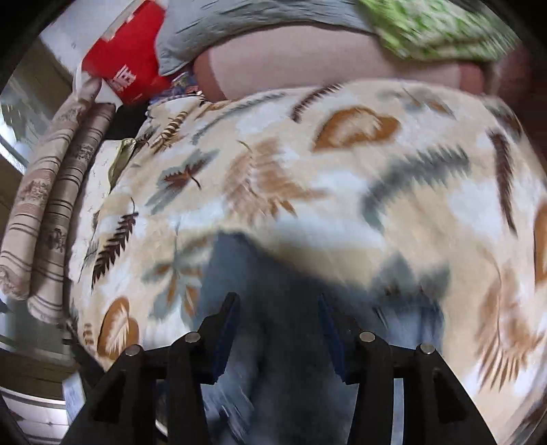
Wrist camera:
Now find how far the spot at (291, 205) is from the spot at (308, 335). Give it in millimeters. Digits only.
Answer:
152
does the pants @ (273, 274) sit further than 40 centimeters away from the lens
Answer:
No
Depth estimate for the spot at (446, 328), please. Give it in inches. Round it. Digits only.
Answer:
5
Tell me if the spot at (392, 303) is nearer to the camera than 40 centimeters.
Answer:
Yes
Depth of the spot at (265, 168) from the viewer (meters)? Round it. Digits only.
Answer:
0.30
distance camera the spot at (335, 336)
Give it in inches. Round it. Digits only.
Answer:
3
